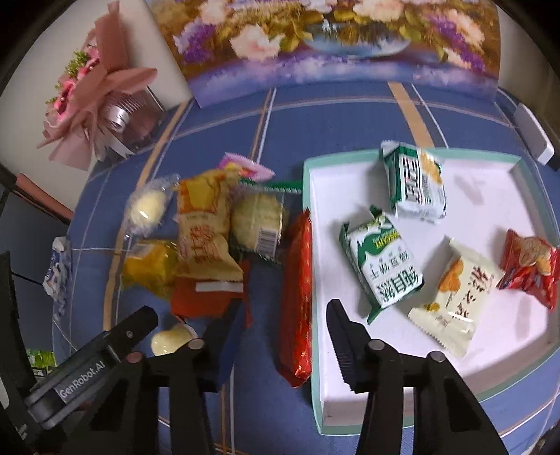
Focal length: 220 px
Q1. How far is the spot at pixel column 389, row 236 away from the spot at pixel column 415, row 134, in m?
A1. I get 0.165 metres.

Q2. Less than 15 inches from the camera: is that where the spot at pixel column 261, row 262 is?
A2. Yep.

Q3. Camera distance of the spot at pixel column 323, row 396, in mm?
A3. I'd estimate 143 millimetres.

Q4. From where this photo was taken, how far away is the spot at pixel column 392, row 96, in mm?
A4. 234 millimetres or so.

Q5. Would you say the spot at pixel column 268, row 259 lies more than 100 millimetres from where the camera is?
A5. Yep.

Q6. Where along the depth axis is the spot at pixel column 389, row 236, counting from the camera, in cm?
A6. 14.8 centimetres, roughly.

